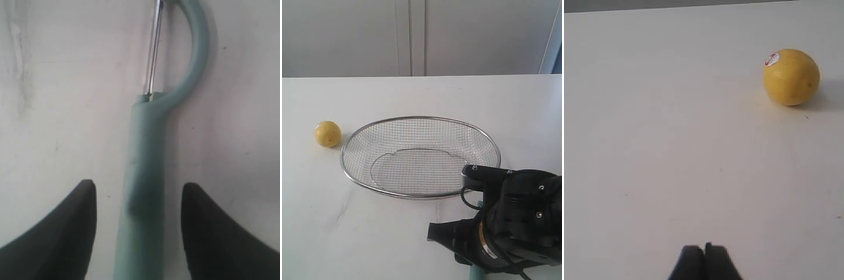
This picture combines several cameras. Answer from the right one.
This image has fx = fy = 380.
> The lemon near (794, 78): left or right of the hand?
right
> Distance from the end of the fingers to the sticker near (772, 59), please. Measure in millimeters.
324
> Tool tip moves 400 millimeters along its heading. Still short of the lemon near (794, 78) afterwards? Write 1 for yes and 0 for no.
0
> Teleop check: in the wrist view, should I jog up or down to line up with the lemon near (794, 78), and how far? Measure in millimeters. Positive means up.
23
